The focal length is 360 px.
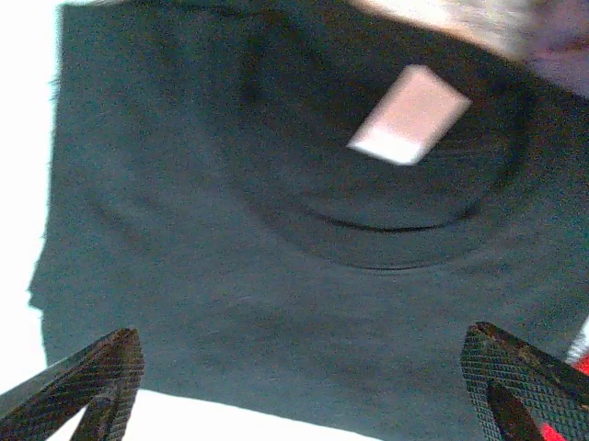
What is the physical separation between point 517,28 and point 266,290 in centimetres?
20.4

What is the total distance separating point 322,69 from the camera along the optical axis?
0.185 metres

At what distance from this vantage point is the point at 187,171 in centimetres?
19.4

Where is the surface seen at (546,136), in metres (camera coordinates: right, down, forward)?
(0.136, -0.048, 0.192)

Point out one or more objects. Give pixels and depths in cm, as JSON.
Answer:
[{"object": "black shirt", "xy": [276, 248], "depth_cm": 20.8}]

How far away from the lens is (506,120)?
0.190 m

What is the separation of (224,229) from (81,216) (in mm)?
78

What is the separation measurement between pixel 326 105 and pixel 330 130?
0.013 metres

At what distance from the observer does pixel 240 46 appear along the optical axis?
179mm

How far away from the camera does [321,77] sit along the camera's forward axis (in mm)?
185

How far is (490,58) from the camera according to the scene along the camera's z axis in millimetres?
189

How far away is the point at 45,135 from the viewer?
0.185 meters

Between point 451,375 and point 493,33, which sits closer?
point 493,33

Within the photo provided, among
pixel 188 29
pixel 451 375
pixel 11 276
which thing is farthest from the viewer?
pixel 451 375

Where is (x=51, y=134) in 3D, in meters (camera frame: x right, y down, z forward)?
(-0.127, -0.047, 0.184)

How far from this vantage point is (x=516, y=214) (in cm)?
20.3

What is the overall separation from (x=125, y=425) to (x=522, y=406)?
9.1 centimetres

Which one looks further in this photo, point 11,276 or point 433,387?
point 433,387
